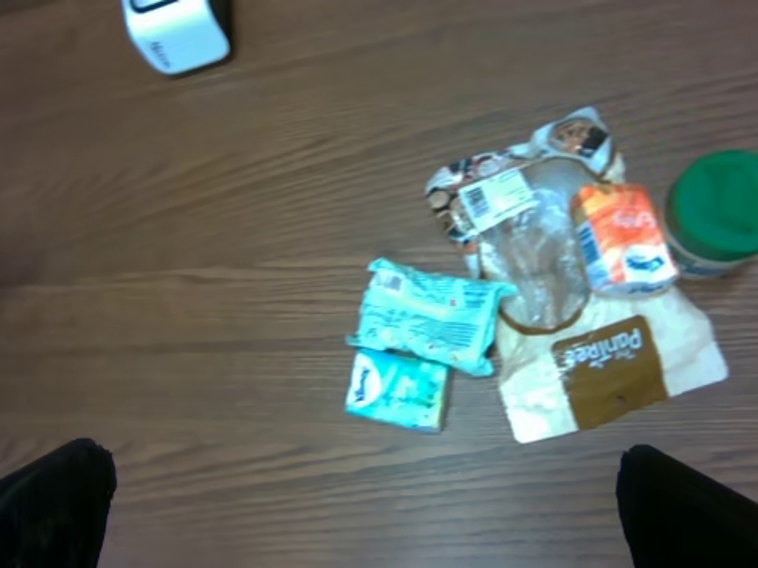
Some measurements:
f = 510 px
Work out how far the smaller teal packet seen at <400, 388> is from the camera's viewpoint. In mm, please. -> 392 mm
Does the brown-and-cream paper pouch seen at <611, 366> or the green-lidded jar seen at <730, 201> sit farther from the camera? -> the brown-and-cream paper pouch
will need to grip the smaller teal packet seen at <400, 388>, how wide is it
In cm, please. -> 5.4 cm
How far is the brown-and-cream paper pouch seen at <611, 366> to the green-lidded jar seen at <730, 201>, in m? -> 0.129 m
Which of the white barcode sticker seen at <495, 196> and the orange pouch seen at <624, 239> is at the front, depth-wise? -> the orange pouch
